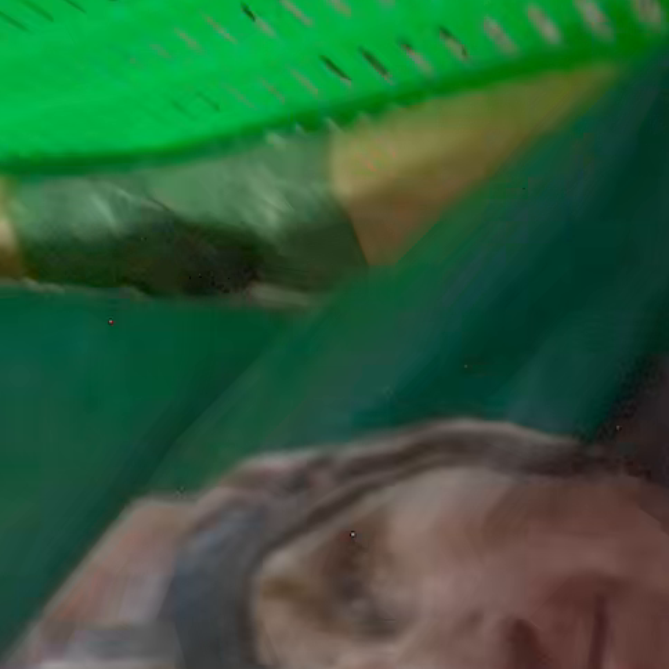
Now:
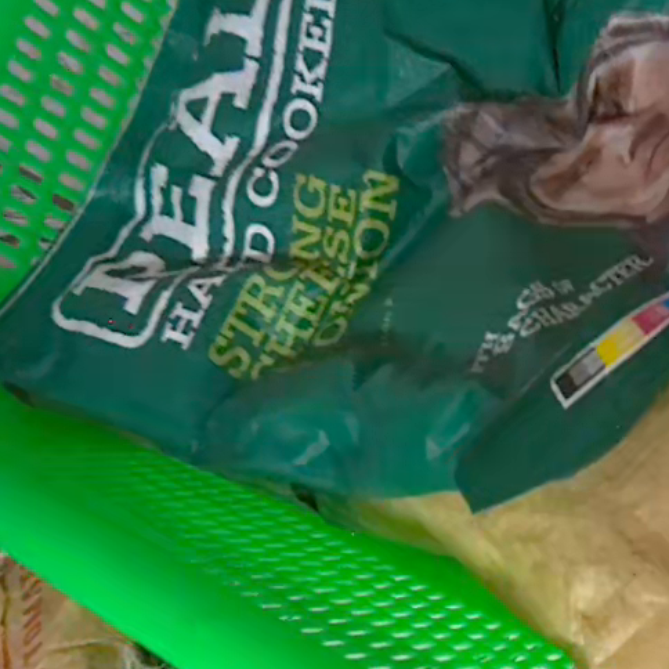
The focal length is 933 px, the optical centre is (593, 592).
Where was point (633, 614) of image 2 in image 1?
out of view
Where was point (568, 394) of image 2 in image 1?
out of view
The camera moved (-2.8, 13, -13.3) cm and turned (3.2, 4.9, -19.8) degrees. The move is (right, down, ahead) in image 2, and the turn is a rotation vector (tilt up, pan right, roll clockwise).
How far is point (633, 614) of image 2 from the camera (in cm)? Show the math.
In image 1: out of view, so can't triangulate
Depth ≈ 20.4 cm
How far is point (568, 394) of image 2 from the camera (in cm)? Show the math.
In image 1: out of view, so can't triangulate
Depth ≈ 19.3 cm
